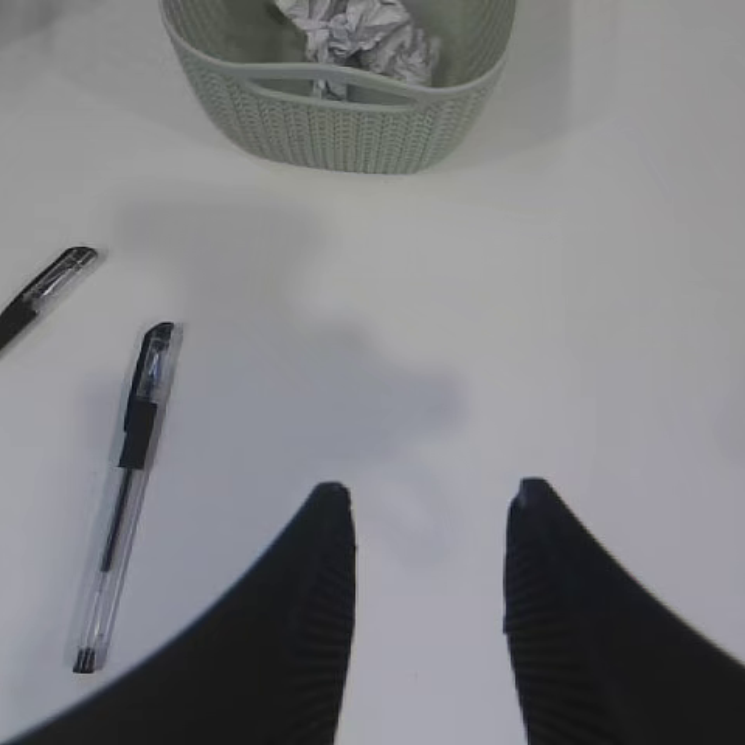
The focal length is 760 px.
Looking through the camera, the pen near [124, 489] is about 33 centimeters away.
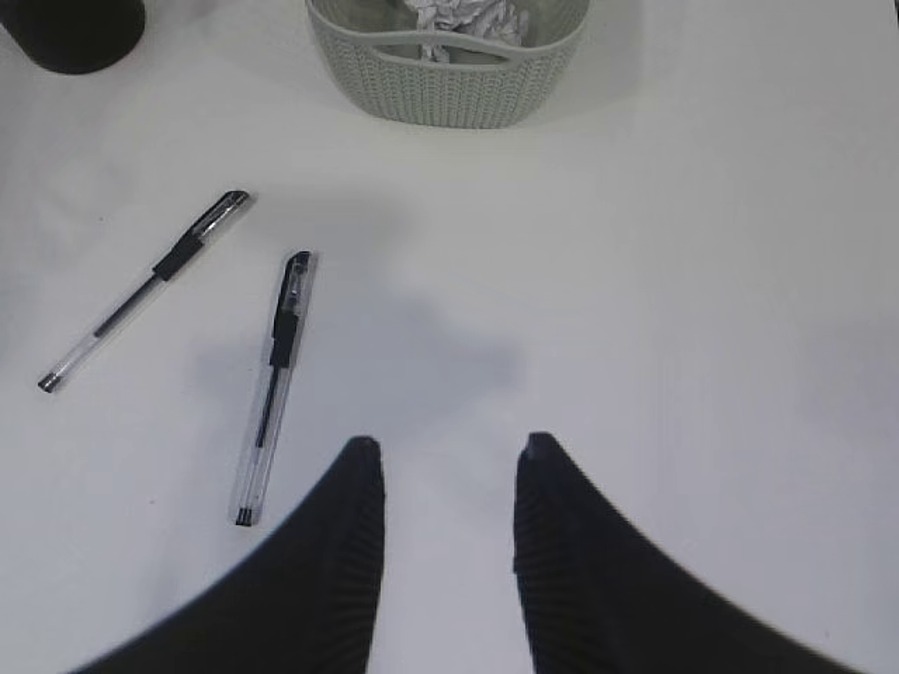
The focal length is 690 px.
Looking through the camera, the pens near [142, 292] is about 38 centimeters away.
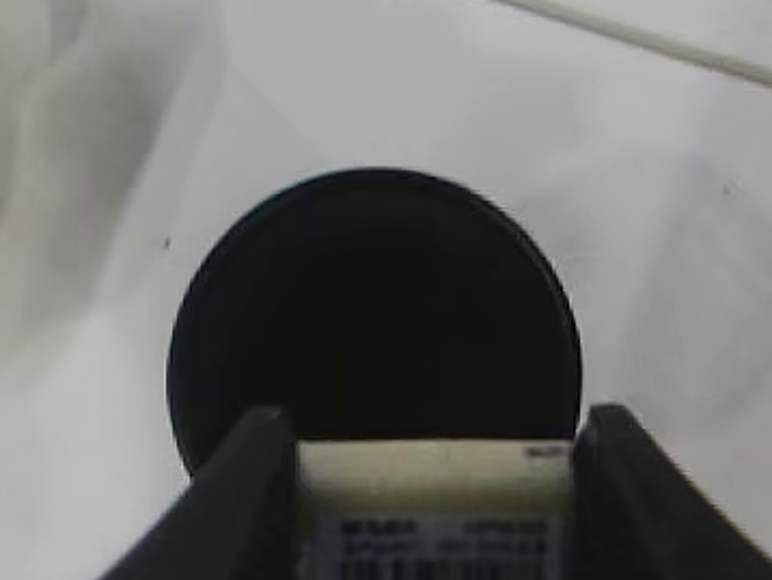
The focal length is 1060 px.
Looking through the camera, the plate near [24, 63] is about 30 centimeters away.
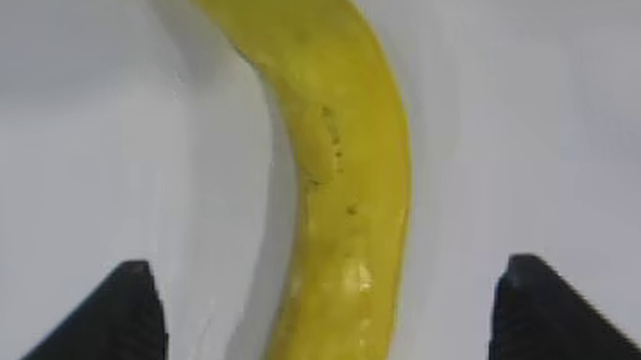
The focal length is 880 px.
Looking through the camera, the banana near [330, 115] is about 24 centimeters away.
